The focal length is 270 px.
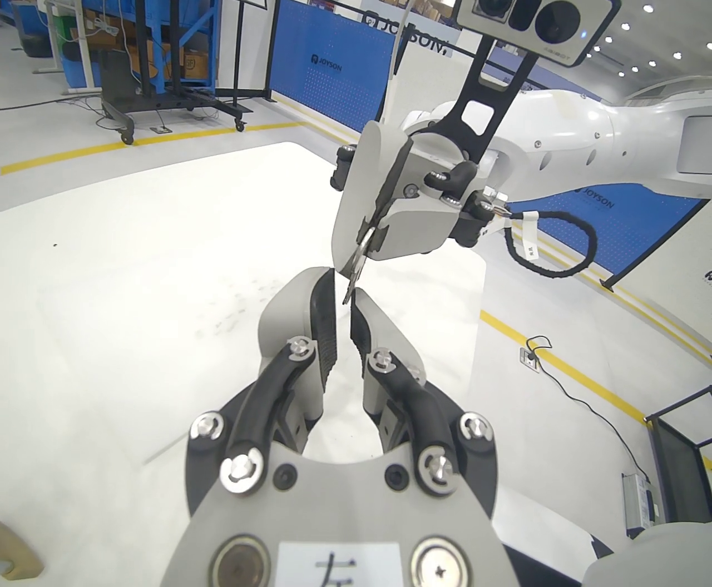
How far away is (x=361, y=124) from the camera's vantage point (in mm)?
3035

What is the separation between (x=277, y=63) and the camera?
10.071 ft

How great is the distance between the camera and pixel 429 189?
0.12 m

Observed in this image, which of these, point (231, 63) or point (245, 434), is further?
point (231, 63)

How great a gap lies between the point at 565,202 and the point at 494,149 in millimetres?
2930

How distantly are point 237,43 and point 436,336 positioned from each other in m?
3.35

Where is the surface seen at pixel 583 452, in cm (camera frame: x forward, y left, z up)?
(120.2, -115.5, -76.9)

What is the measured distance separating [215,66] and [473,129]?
3.50 meters

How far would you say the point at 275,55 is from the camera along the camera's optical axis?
302.7 cm

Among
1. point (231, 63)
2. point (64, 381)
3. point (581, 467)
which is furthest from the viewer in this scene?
point (231, 63)

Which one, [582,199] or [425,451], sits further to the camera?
[582,199]

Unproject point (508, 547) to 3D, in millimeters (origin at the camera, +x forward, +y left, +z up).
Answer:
(510, -340, -529)

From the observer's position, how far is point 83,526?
15.5 cm

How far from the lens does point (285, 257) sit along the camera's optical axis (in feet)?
1.28

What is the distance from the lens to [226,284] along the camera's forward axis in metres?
0.32

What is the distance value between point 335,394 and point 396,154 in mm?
248

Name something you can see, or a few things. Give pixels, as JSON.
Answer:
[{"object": "small metal key", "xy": [356, 265]}]

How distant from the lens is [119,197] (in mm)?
358
